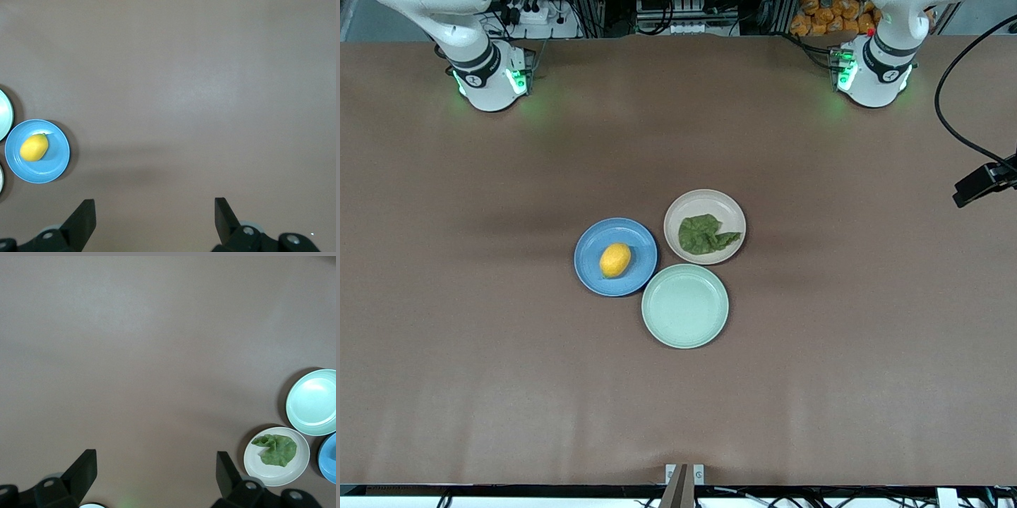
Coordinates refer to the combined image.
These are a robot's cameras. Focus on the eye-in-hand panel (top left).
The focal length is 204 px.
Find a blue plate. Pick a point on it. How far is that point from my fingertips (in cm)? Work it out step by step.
Where the fingertips would meet: at (156, 200), depth ≈ 16.4 cm
Blue plate: at (55, 157), depth ≈ 62.0 cm
Forward = object depth − fingertip depth = 62.0 − 16.4 = 45.6 cm
Right of the fingertips ≈ -33.9 cm
Down from the fingertips ≈ 3.4 cm
Distance = √(forward² + right² + down²) = √(45.6² + (-33.9)² + 3.4²) = 56.9 cm
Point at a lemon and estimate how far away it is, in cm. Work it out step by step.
Position in the image: (34, 147)
Opposite edges: (26, 139), (43, 155)
Apparent size = √((43 − 26)² + (155 − 139)²) = 23 px
True size ≈ 6.3 cm
Distance = focal length × true size / apparent size = 204 × 6.3 / 23 = 55.9 cm
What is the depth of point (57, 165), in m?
0.620
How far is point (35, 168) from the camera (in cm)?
62.2
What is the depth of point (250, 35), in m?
0.598
